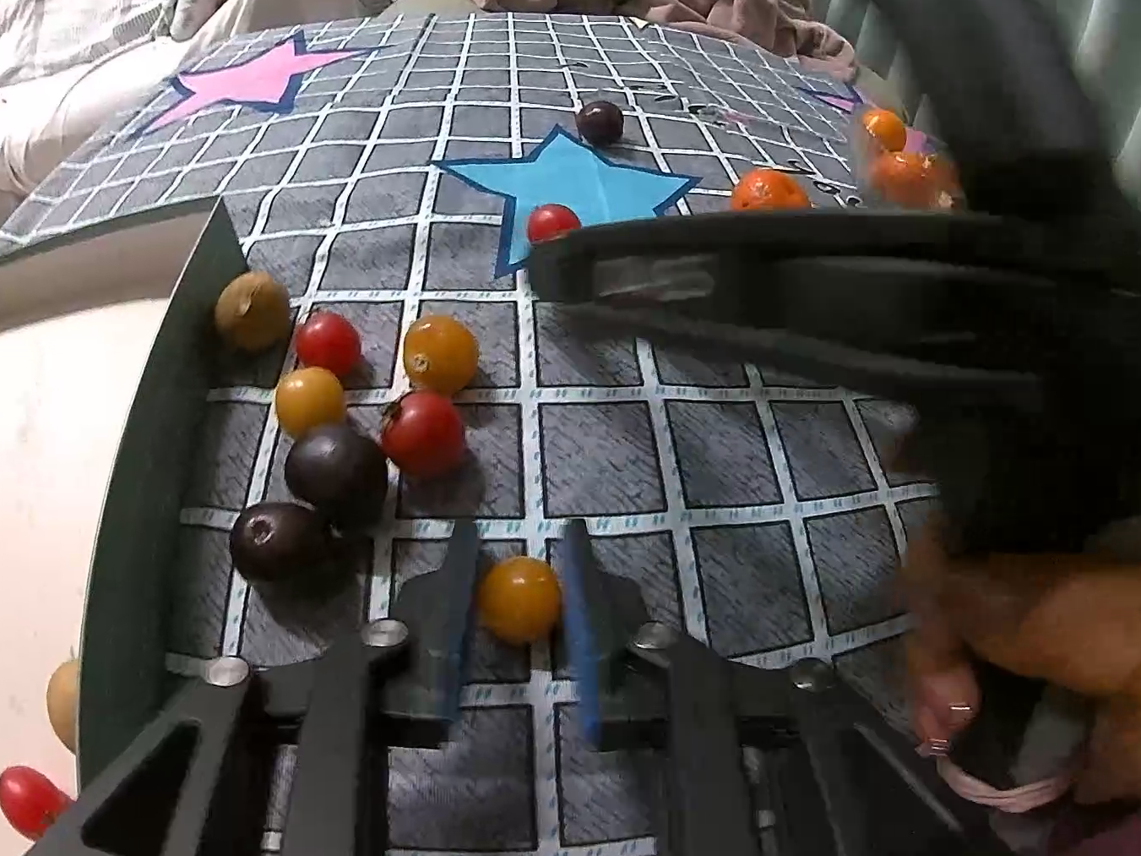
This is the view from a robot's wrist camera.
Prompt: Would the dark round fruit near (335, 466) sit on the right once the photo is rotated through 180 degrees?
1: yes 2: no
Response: 1

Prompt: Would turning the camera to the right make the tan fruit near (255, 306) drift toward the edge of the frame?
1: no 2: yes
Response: 2

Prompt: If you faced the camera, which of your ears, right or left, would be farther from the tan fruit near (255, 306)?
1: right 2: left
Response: 2

